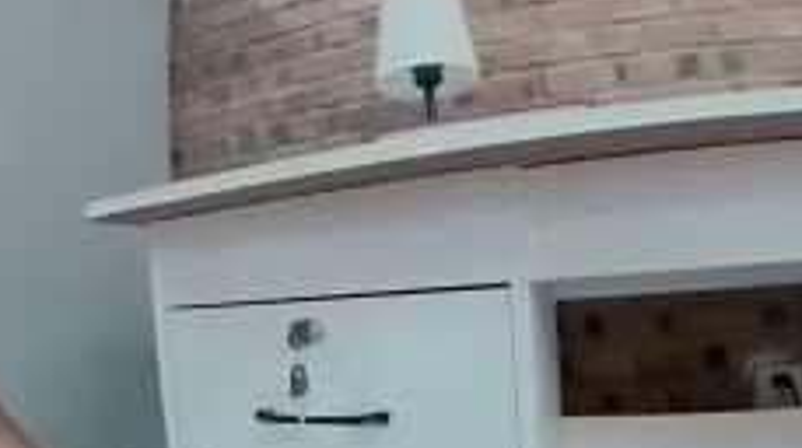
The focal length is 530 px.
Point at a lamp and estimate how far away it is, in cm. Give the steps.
Position in the image: (425, 54)
Endpoints: (379, 42), (471, 42)
Span in pixels = 471 - 379 = 92 px
Real span ≈ 13.3 cm
Depth = focal length · real span / span in pixels = 530 · 13.3 / 92 = 76.6 cm
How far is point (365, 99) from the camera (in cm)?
96.4
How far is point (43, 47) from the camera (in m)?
0.731
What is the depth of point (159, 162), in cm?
102.1
